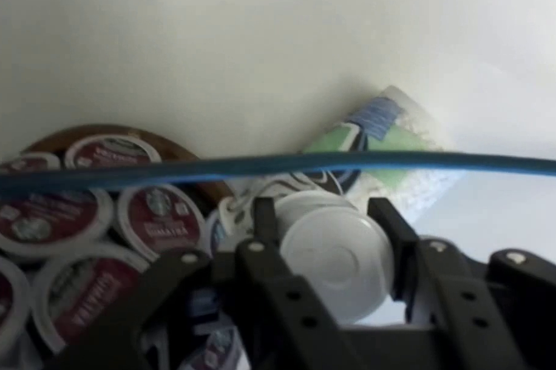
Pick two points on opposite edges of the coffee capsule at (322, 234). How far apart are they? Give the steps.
Real span ≈ 4.8 cm
Edges: (287, 195), (383, 301)
Span in pixels = √((383 − 287)² + (301 − 195)²) = 143 px
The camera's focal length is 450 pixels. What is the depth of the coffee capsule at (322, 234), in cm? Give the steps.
Distance = focal length × real span ÷ span in pixels = 450 × 4.8 ÷ 143 = 15.1 cm
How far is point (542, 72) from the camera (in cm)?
24.2
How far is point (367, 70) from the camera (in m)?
0.26
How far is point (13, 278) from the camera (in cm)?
15.5
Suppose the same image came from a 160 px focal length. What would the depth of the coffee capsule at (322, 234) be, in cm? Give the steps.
Distance = focal length × real span ÷ span in pixels = 160 × 4.8 ÷ 143 = 5.4 cm
